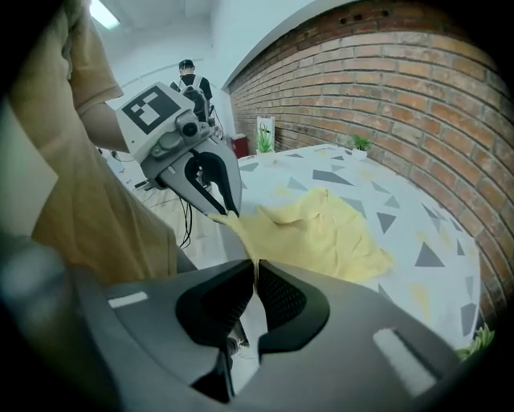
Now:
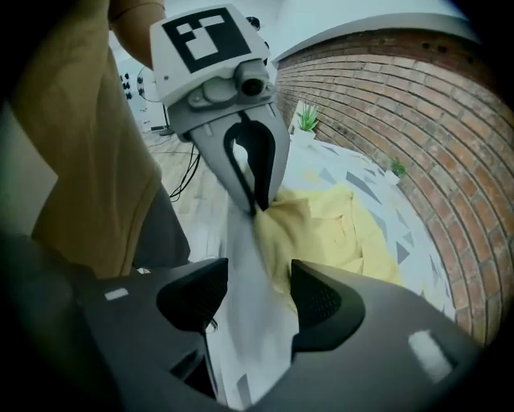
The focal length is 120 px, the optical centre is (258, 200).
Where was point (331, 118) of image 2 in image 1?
[289, 122]
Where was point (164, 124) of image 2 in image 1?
[145, 179]
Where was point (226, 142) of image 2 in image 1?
moved
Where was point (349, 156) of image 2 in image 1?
[314, 153]
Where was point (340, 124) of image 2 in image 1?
[298, 125]
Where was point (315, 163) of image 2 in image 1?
[282, 177]
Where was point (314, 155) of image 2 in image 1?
[281, 169]
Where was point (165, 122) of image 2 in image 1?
[145, 177]
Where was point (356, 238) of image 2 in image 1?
[332, 228]
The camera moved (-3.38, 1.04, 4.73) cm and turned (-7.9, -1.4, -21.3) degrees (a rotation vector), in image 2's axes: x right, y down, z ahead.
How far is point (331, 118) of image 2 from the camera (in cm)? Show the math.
In image 1: (289, 122)
Lens distortion: too large to triangulate
Depth by eye ≈ 65.1 cm
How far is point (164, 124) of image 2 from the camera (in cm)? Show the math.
In image 1: (145, 179)
Lens distortion: too large to triangulate
Depth by eye ≈ 185.5 cm
